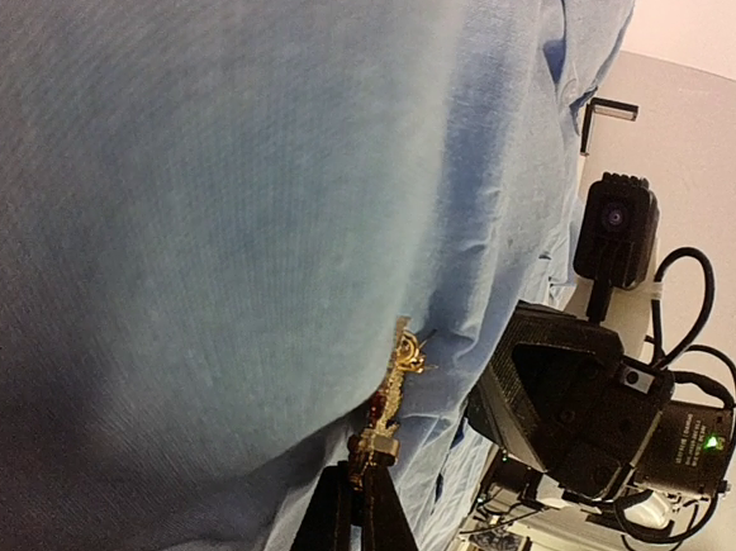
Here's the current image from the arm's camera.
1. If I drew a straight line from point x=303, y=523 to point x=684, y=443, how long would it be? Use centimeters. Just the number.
22.6
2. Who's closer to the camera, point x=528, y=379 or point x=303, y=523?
point x=303, y=523
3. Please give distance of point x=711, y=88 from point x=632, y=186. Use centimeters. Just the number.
70.6
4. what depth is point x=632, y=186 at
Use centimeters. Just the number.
17.9
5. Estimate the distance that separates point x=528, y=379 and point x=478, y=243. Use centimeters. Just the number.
8.6
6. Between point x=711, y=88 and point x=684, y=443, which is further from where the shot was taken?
point x=711, y=88
